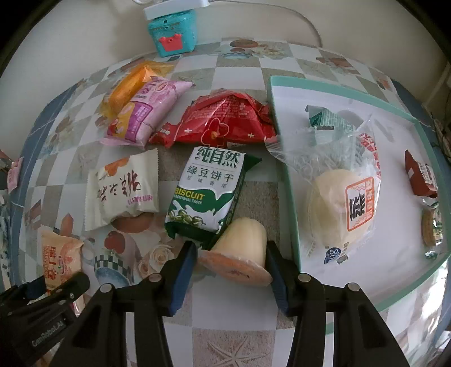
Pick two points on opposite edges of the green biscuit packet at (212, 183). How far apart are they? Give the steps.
True size ≈ 7.0 cm
Endpoints: (186, 236), (229, 149)
Size in pixels = √((229 − 186)² + (236 − 149)²) = 97 px
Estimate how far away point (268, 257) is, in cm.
10.0
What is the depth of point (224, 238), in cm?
10.6
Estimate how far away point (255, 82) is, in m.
0.18
